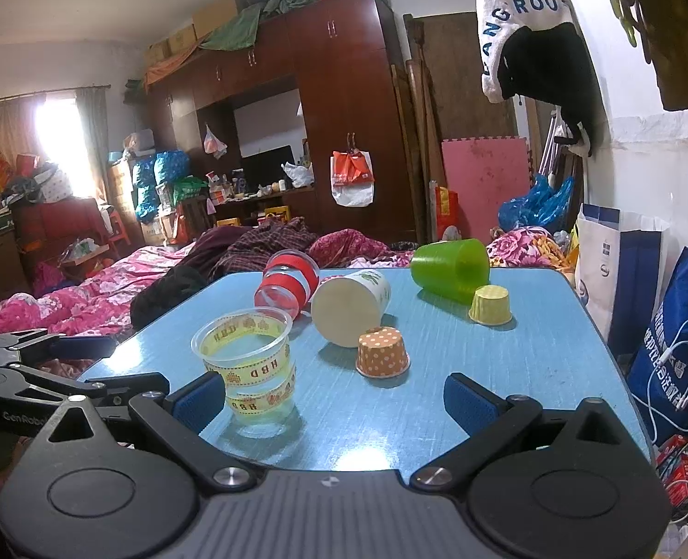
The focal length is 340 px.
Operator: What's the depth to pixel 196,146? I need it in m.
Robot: Roughly 3.08 metres.
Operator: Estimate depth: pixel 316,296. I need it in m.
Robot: That's 0.33 metres.
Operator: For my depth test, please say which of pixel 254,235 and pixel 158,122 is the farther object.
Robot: It's pixel 158,122.
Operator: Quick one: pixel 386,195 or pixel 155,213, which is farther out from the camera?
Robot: I'd go with pixel 155,213.
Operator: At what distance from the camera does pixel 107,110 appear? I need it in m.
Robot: Maybe 2.96 metres.
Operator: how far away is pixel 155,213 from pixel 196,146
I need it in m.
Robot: It's about 0.79 metres.
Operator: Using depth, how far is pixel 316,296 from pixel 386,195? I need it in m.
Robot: Around 2.31 metres, point to point.
